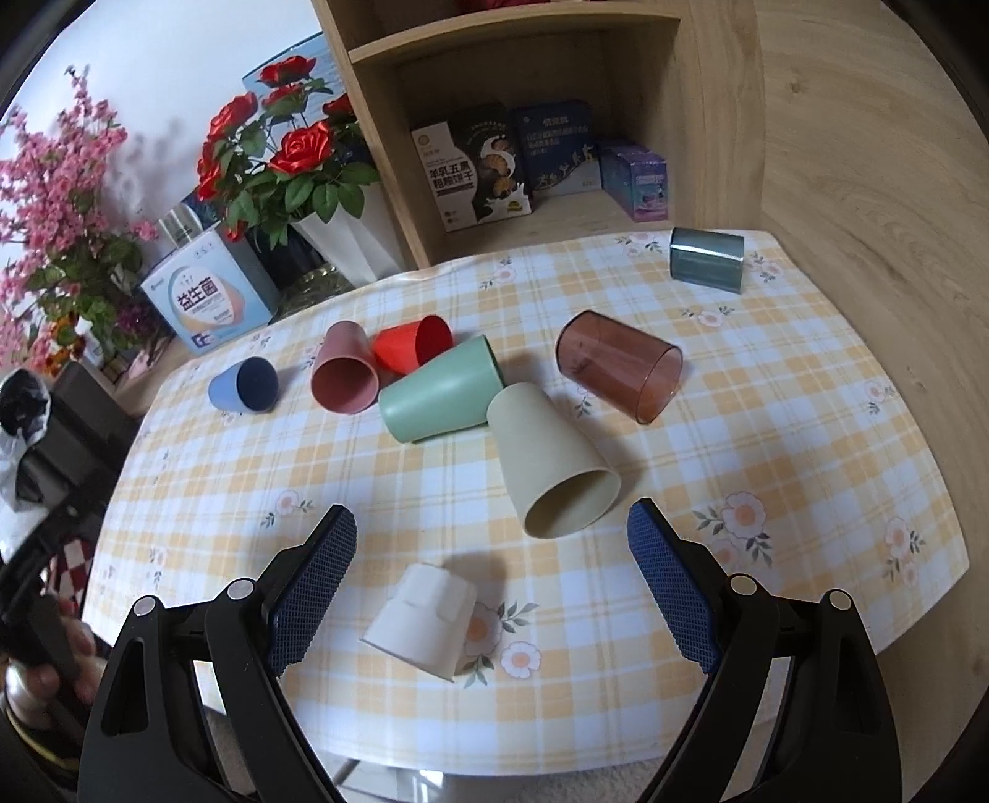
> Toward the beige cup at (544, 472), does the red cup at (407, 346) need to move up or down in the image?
down
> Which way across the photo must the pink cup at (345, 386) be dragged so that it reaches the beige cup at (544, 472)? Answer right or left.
right
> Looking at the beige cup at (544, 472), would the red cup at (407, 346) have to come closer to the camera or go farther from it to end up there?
closer
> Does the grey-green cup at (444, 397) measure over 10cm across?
nope
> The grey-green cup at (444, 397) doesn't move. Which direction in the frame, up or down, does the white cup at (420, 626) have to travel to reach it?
up
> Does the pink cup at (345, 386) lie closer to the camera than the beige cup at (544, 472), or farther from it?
farther
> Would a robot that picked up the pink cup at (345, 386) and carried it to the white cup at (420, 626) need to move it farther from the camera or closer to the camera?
closer
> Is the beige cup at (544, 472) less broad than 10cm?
yep
